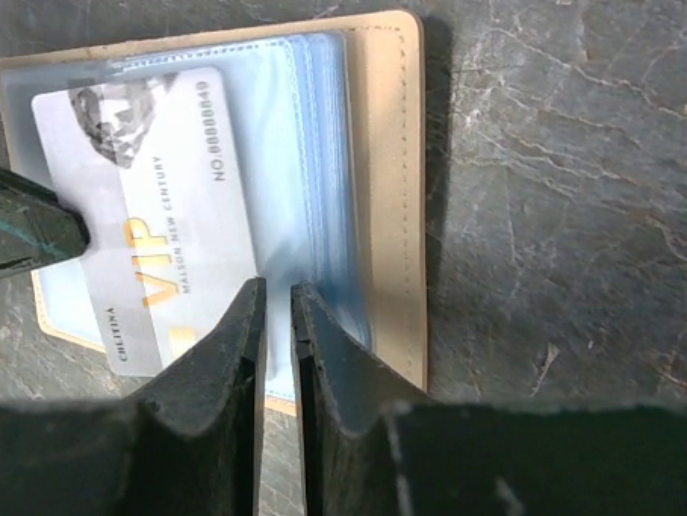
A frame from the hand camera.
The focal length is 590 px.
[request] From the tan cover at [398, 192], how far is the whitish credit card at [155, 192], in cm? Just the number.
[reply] 6.8
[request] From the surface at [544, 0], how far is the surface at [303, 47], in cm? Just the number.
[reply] 5.0
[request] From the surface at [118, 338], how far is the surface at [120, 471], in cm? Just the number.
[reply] 16.3
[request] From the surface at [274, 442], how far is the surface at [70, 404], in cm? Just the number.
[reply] 15.0
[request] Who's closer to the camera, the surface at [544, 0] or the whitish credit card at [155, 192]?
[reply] surface at [544, 0]
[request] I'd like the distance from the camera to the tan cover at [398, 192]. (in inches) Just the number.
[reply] 5.3
